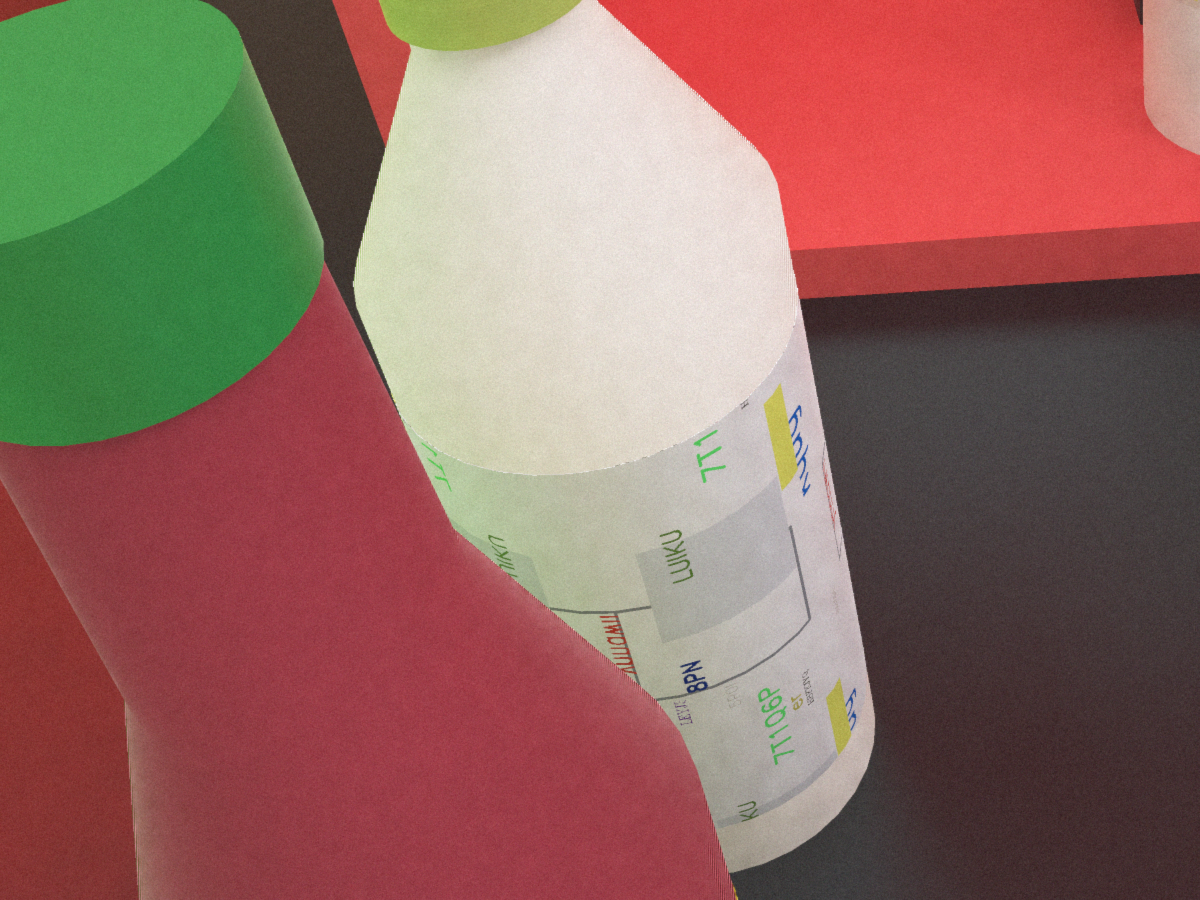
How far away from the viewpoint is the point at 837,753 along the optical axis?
33.0cm

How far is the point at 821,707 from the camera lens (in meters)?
0.319

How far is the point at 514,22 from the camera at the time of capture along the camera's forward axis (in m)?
0.231

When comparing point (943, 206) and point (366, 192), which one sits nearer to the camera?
point (943, 206)

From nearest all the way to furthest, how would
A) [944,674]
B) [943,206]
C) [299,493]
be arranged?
[299,493] → [944,674] → [943,206]

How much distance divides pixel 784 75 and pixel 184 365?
1.284 ft

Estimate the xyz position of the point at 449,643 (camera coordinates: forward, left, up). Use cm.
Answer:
(15.1, 1.3, -1.6)

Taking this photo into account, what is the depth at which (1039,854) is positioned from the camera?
32.5 cm

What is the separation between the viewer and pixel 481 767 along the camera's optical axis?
154 mm

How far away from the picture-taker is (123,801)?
124.3 cm

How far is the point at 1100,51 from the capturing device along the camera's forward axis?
46.7cm

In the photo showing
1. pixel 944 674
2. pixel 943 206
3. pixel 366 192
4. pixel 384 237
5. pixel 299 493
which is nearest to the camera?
pixel 299 493

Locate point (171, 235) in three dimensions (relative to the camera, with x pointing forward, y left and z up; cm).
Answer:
(11.5, 2.8, 1.4)

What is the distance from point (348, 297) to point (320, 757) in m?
0.352

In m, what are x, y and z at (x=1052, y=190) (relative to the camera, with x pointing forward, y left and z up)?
(0.432, -0.109, 0.063)

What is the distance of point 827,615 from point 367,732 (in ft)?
0.567

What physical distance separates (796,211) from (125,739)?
959mm

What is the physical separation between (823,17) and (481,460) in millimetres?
284

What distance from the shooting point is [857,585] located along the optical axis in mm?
378

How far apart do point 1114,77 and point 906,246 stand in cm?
7.9

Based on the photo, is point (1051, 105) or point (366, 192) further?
point (366, 192)

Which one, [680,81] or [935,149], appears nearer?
[680,81]

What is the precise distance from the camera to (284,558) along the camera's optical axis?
0.134m
